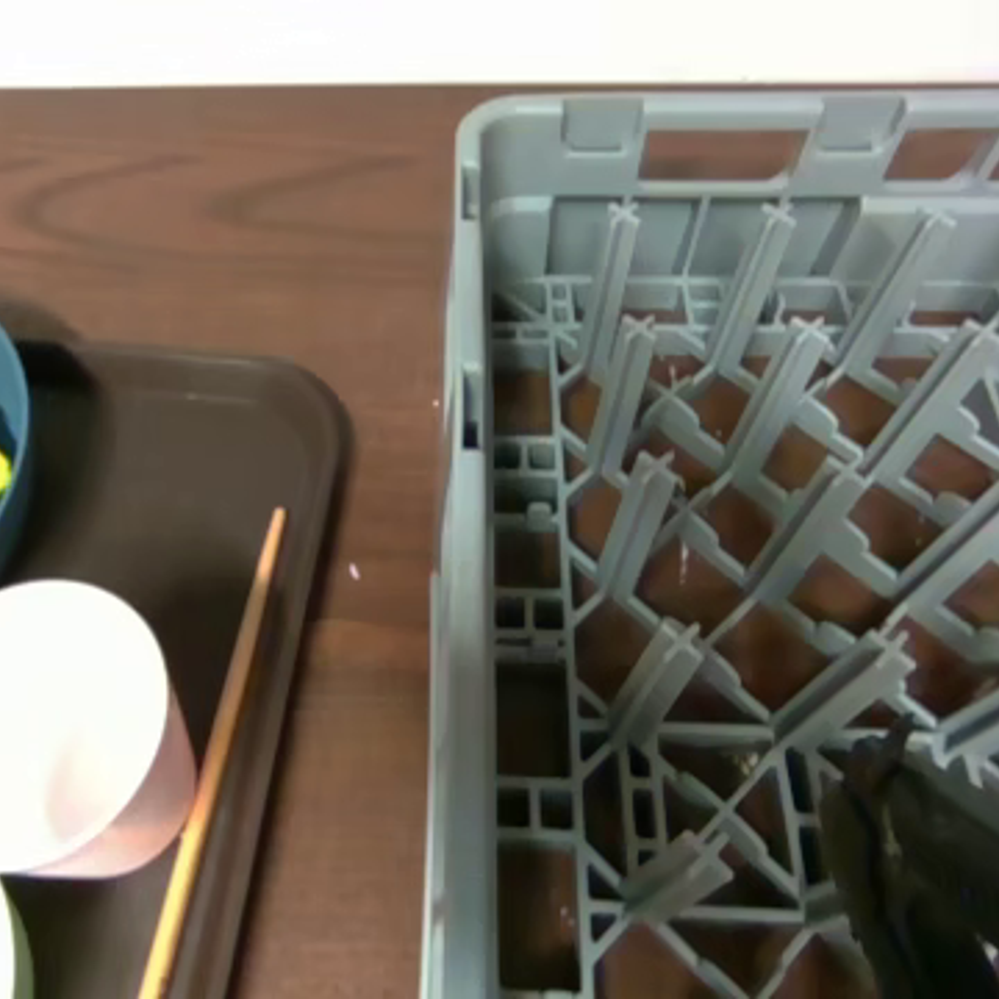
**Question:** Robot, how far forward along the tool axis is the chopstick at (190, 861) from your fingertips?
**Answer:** 14.1 cm.

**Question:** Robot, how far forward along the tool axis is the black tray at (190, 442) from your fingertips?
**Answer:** 28.4 cm.

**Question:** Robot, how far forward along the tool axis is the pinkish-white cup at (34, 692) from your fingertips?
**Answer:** 12.3 cm.

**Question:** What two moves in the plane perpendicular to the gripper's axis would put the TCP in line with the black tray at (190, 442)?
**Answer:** Left 8.0 cm and down 6.7 cm.

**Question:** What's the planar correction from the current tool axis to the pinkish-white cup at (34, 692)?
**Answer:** Left 9.1 cm and down 7.6 cm.

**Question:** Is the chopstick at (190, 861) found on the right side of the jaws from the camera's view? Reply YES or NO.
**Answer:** NO.

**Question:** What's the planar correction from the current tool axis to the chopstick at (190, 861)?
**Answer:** Left 6.0 cm and down 15.6 cm.

